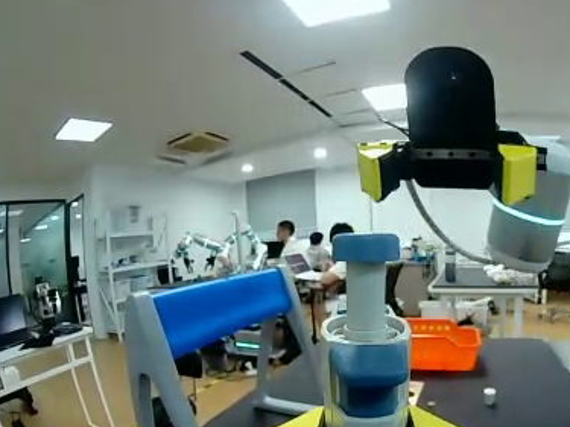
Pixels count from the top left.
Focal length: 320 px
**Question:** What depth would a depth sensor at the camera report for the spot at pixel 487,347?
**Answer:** About 0.69 metres.

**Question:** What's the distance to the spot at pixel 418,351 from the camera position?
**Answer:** About 0.62 metres.

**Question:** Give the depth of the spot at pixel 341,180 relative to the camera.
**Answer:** About 6.01 metres.

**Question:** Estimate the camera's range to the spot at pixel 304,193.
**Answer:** About 6.32 metres.

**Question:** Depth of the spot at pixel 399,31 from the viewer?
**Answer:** About 2.08 metres.

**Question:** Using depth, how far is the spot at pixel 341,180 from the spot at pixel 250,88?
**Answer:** About 3.33 metres.

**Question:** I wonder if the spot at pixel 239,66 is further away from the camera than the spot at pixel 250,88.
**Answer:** Nope.

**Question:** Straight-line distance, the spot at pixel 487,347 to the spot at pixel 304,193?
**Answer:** About 5.69 metres.

